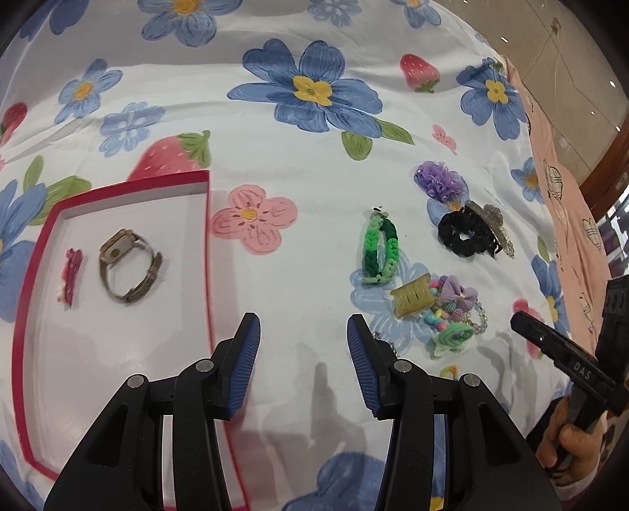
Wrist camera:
**Question:** Please compare pixel (408,92) and the metal watch at (128,265) and say which is nearer to the camera.
**Answer:** Between pixel (408,92) and the metal watch at (128,265), the one closer to the camera is the metal watch at (128,265).

**Question:** Depth of pixel (474,87) from the viewer? No need to be exact.
**Answer:** From where the picture was taken, pixel (474,87) is about 0.39 m away.

**Question:** Range to pixel (298,405)? No need to be exact.
**Answer:** The estimated depth of pixel (298,405) from the camera is 0.15 m.

**Question:** Say which is more distant from the camera: pixel (414,295) or pixel (123,131).
**Answer:** From the camera's viewpoint, the farther of pixel (414,295) and pixel (123,131) is pixel (123,131).

**Question:** is pixel (229,251) nearer to camera compared to pixel (192,90)
**Answer:** yes

**Question:** If I drew a straight line from the metal watch at (128,265) to pixel (123,131), how long would it be? No need to be exact.
**Answer:** The distance of the metal watch at (128,265) from pixel (123,131) is about 0.24 m.

